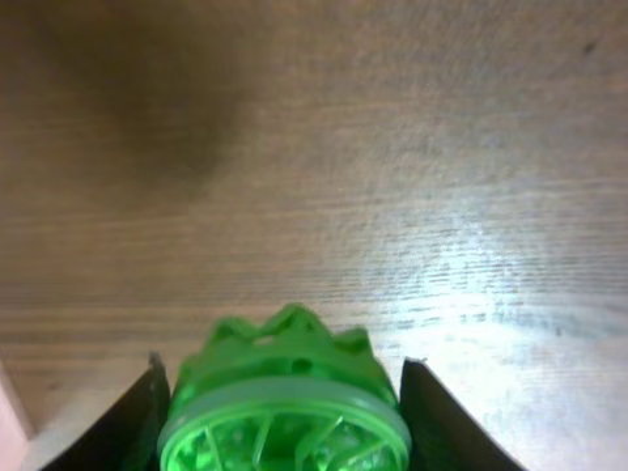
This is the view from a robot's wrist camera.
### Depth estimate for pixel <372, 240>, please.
about 16.6 cm

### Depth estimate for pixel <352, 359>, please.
about 8.5 cm

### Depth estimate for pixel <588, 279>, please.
about 18.2 cm

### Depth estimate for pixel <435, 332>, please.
about 18.9 cm

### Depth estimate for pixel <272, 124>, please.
about 14.2 cm

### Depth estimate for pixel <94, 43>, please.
about 12.6 cm

